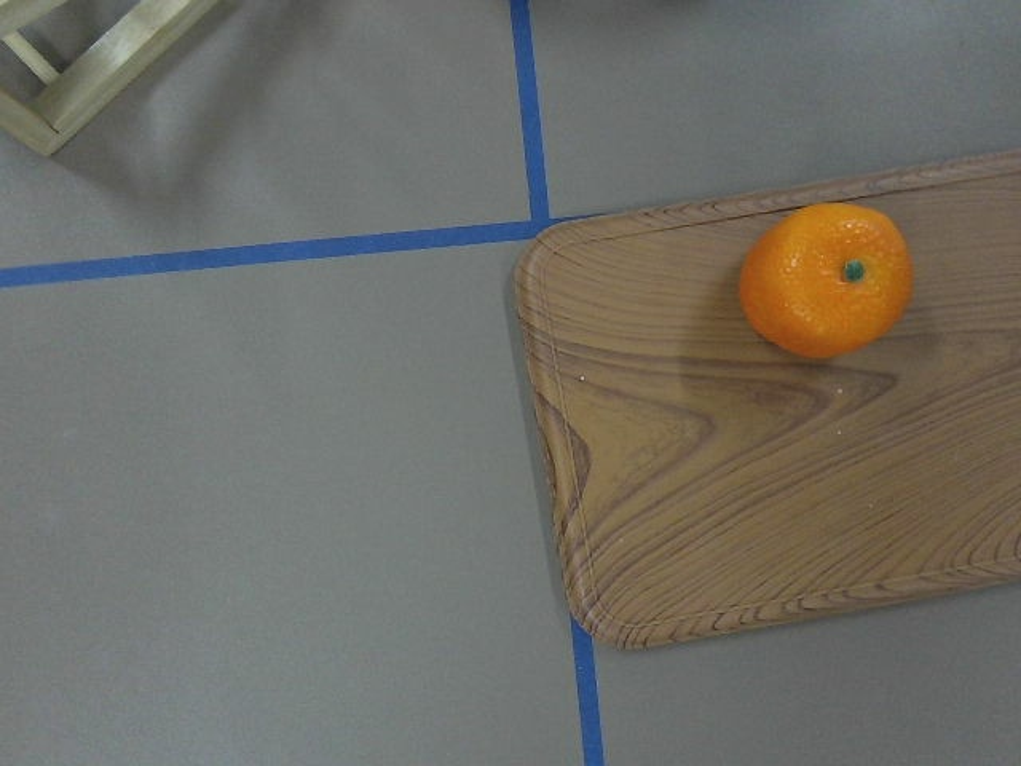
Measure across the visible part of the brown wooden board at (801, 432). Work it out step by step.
Real size ≈ 22.5 cm
Opposite edges: (763, 193), (830, 613)
Apparent size = √((830 - 763)² + (613 - 193)²) = 425 px
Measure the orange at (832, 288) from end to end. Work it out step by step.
Real size ≈ 7.1 cm
Opposite edges: (785, 218), (868, 342)
Apparent size = √((868 - 785)² + (342 - 218)²) = 149 px
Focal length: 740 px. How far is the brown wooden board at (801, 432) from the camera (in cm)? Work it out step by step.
Depth = focal length × real size / apparent size = 740 × 22.5 / 425 = 39.2 cm
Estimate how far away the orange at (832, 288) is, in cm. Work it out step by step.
Depth = focal length × real size / apparent size = 740 × 7.1 / 149 = 35.3 cm
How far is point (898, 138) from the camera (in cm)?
41.4
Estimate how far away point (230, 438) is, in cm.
39.6
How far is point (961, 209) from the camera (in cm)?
40.3
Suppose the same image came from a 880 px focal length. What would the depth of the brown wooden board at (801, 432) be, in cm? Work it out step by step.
Depth = focal length × real size / apparent size = 880 × 22.5 / 425 = 46.6 cm
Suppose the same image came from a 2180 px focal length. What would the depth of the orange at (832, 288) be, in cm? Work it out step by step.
Depth = focal length × real size / apparent size = 2180 × 7.1 / 149 = 103.9 cm
